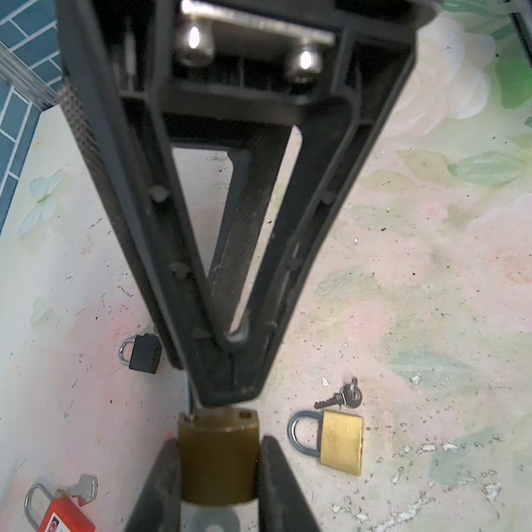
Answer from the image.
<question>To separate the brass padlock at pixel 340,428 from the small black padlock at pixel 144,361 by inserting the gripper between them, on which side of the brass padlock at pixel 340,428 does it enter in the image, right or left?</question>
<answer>Left</answer>
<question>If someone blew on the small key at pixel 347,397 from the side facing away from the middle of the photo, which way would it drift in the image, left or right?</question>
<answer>Left</answer>
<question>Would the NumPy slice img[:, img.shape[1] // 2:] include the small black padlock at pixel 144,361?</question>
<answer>No</answer>
